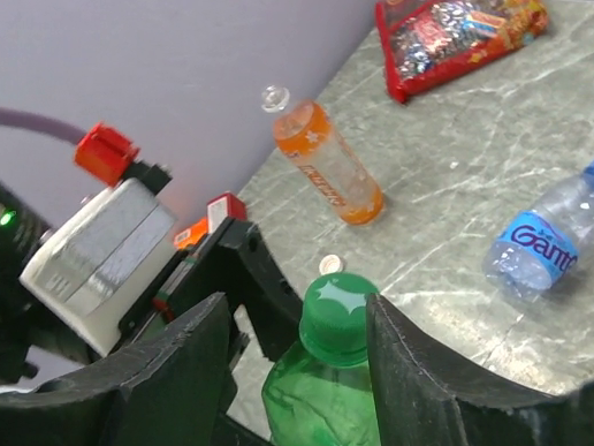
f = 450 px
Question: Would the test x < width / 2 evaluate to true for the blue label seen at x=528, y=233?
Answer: No.

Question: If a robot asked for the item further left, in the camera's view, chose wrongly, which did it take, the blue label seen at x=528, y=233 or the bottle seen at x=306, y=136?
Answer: The blue label.

